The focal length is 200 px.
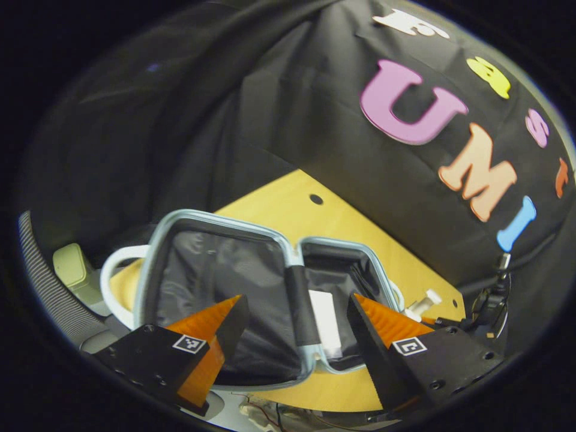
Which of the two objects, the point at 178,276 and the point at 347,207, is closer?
the point at 178,276

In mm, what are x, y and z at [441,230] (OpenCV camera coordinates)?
(576, 57, 554)

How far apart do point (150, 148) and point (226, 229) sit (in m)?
0.466

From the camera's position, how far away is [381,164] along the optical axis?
56.4cm

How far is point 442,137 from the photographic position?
1.330 feet

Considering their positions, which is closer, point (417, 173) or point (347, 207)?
point (417, 173)

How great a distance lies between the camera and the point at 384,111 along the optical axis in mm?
461

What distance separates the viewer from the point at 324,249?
393mm

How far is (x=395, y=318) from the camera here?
8.7cm

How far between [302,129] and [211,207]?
2.095 feet

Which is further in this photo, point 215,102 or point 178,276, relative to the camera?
point 215,102

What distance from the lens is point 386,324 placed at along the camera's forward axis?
3.26 inches

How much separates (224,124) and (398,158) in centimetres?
66.5

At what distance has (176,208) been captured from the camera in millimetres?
794

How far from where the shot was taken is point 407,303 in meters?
0.442

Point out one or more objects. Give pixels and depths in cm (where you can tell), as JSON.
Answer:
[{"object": "tube", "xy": [327, 321], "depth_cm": 30.2}, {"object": "grey ribbed hose", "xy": [47, 288]}, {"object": "pale box", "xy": [71, 270]}, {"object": "suitcase", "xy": [158, 239], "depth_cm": 22.7}]

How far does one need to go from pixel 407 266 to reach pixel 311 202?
1.476ft

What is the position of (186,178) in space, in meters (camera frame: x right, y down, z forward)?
(-0.444, -0.186, 0.739)
